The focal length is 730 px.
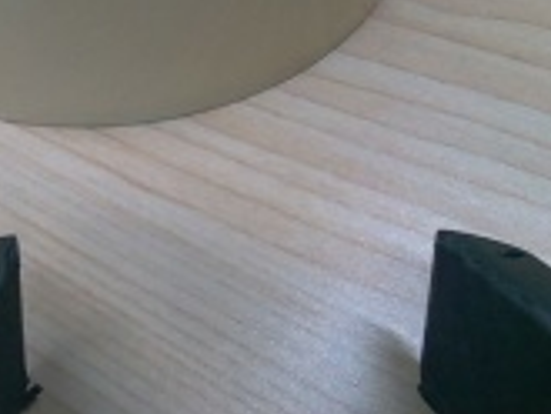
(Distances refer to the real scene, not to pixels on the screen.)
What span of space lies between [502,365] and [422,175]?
0.187 feet

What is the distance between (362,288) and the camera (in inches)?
4.64

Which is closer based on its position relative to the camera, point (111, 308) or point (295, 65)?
point (111, 308)

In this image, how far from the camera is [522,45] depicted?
15.2 cm

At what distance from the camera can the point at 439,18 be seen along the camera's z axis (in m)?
0.154

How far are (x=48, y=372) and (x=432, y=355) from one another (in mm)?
55

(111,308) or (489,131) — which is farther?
(489,131)

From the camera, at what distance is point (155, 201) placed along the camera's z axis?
122mm

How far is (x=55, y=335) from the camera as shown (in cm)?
10.7

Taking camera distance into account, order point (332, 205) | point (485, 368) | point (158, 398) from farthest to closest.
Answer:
1. point (332, 205)
2. point (158, 398)
3. point (485, 368)

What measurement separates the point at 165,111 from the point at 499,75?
0.065m

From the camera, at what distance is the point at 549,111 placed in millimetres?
143

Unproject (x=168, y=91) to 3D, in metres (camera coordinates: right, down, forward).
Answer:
(-0.019, -0.020, 0.125)

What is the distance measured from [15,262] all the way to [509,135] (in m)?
0.093

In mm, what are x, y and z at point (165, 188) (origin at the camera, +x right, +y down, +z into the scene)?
(-19, -3, 124)

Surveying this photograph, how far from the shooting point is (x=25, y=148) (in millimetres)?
125

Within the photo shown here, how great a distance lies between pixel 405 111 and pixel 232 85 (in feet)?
0.107

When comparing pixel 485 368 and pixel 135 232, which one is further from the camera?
pixel 135 232

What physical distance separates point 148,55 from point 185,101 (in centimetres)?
1.5

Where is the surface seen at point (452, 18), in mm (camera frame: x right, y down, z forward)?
(35, -38, 154)

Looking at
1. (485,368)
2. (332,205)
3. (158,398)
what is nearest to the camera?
(485,368)

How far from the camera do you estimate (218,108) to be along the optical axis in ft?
0.442

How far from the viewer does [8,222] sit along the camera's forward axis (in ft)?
0.383
